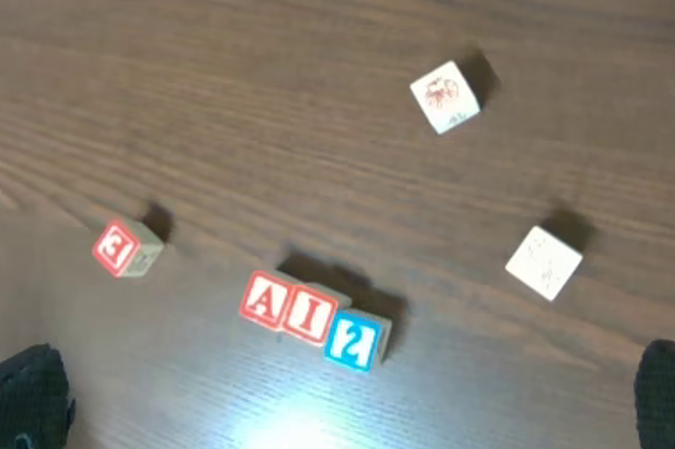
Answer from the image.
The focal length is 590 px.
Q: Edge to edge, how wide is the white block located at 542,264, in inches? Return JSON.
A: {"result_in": 1.1}
